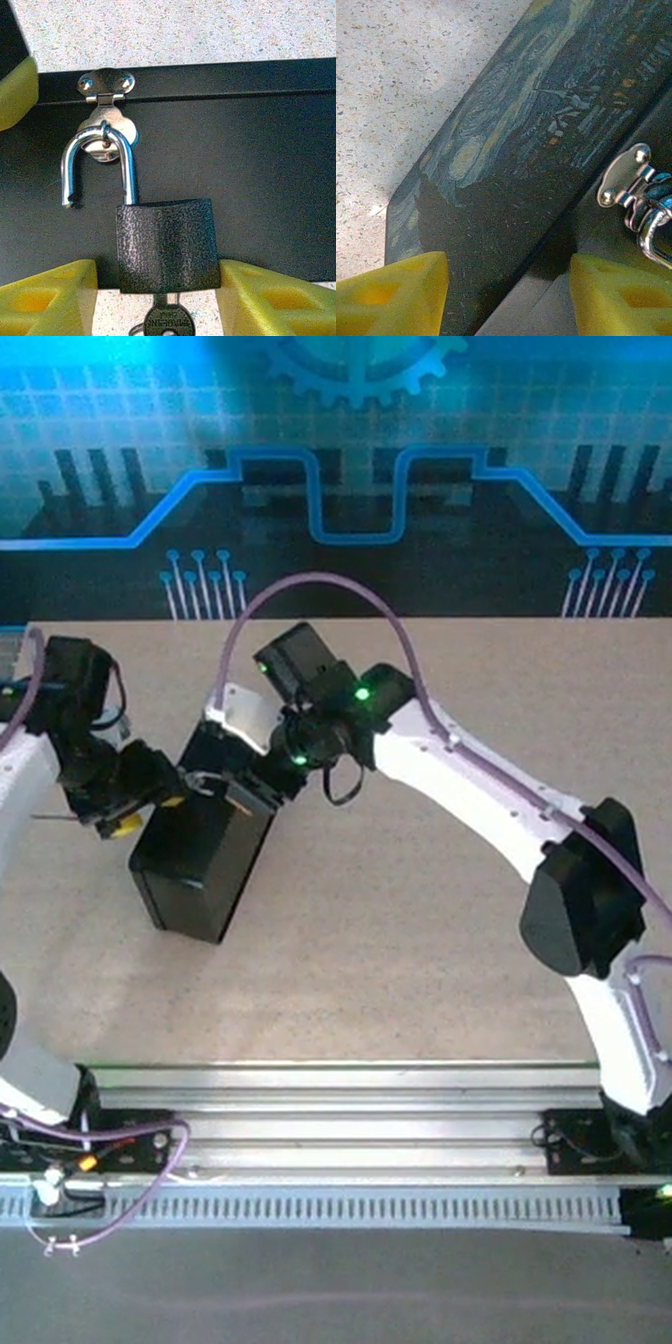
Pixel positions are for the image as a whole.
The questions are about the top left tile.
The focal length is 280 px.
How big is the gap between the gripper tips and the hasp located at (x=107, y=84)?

Roughly 2.9 in.

